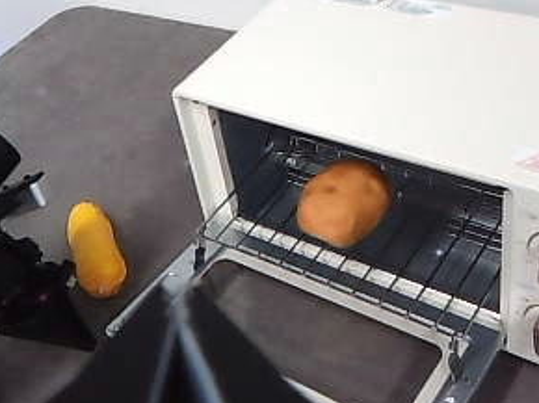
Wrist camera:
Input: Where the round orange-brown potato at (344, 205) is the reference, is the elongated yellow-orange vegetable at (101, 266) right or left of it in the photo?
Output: Left
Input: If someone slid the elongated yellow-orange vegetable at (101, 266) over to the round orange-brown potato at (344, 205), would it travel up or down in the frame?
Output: Up
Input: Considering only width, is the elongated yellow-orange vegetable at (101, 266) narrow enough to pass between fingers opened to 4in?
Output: Yep
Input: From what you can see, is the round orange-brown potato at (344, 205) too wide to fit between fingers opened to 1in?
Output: Yep
